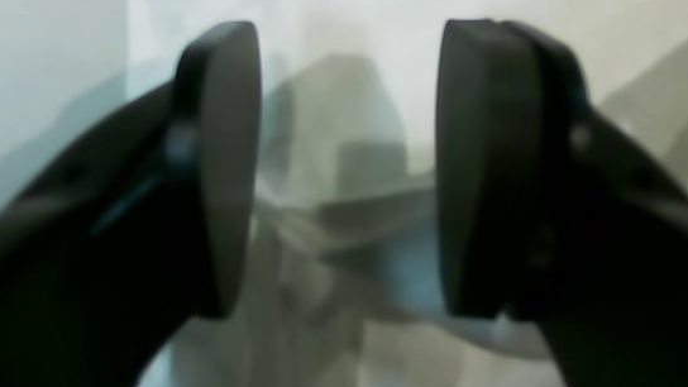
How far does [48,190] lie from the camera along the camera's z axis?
0.272ft

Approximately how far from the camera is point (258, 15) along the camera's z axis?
0.482ft

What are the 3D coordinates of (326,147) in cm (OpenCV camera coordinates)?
(-0.4, -1.1, 15.7)

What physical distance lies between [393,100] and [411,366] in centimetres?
6.3

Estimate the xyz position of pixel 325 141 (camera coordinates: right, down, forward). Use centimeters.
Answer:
(-0.4, -1.2, 15.7)

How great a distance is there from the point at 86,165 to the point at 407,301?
0.096 meters

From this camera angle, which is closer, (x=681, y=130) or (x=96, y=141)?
(x=96, y=141)

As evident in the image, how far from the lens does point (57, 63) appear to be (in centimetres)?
14.4

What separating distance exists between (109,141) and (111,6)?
0.210 ft

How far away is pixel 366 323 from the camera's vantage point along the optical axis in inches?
6.50

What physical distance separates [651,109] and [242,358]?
0.115 meters

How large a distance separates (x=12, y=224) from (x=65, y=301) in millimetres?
10

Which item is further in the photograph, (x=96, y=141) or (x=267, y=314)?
(x=267, y=314)

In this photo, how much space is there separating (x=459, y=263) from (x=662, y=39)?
0.103 meters

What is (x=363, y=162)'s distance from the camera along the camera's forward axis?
15.9 cm

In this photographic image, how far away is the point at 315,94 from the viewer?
0.154 metres

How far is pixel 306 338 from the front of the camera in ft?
0.537

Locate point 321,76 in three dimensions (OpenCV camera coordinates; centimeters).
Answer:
(-0.5, -2.6, 15.3)

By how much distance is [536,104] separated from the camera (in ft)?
0.281

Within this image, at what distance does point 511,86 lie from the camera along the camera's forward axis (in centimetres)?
8.7
